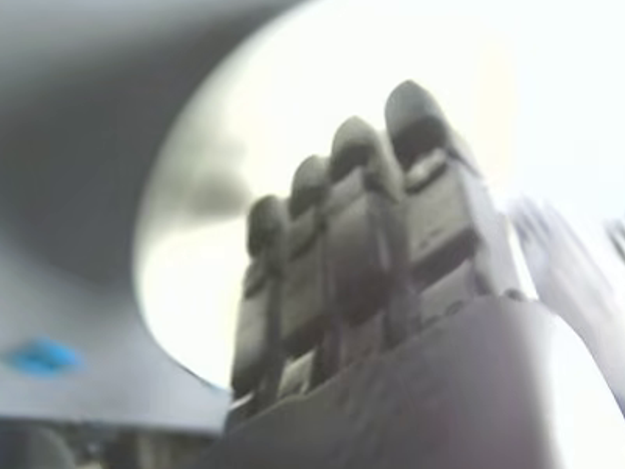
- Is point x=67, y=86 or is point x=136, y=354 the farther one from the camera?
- point x=136, y=354
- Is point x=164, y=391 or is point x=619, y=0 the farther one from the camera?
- point x=164, y=391
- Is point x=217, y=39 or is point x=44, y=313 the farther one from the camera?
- point x=44, y=313
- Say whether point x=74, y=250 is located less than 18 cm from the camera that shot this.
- no
